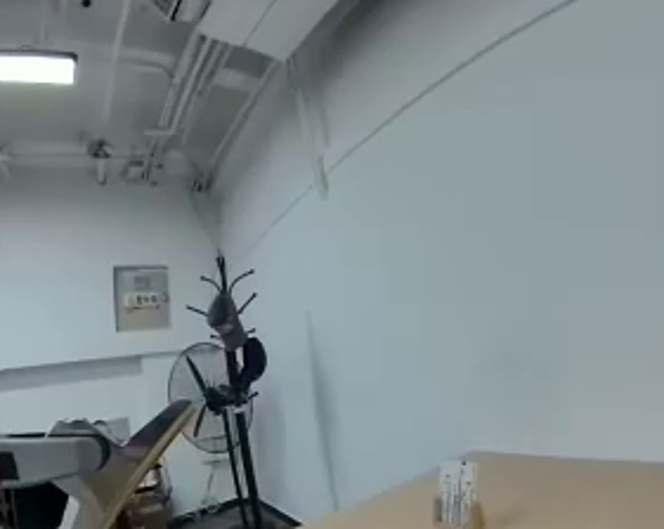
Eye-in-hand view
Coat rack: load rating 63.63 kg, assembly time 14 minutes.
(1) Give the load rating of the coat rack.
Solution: 63.63 kg
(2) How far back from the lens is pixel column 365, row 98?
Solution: Roughly 5.8 feet from the viewpoint.
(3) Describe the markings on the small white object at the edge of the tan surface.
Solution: It is white with small dark, print-like markings on it.
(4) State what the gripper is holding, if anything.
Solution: Nothing visible
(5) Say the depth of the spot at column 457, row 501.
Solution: Around 1.8 feet.
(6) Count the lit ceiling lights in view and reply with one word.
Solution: One
